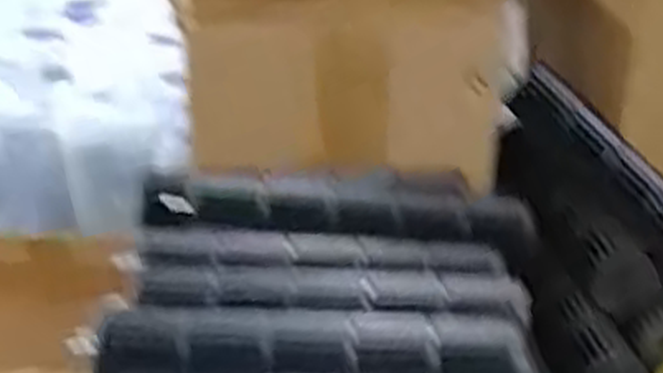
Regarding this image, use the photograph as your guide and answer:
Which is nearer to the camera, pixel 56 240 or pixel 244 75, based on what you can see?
pixel 244 75

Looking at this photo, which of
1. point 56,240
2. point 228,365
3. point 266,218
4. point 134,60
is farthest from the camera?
point 134,60

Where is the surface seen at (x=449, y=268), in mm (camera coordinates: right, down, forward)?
(73, 51, 594)

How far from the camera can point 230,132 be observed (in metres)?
0.745

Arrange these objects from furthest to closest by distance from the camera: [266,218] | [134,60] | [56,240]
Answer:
1. [134,60]
2. [56,240]
3. [266,218]

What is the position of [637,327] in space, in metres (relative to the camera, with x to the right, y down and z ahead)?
(0.198, 0.091, 0.607)

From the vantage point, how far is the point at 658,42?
2.171 feet

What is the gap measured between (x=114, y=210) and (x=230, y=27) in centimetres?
69.4

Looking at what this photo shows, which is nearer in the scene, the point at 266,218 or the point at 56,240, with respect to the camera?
the point at 266,218

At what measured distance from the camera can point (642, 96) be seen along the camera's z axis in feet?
2.274

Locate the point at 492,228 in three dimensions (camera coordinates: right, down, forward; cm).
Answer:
(11.1, 2.9, 65.6)

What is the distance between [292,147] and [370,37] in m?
0.121

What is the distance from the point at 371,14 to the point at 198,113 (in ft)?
0.481

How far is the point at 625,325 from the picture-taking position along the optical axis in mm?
605

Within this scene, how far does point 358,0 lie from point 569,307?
0.255m

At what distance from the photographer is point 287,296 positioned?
55.8 cm

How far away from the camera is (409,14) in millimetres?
695

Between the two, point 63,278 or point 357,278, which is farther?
point 63,278

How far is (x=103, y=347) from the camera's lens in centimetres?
53.0

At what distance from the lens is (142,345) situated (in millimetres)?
531

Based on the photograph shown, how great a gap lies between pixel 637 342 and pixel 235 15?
336mm

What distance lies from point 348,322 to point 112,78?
3.538 feet

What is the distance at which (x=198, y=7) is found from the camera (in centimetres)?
62.7
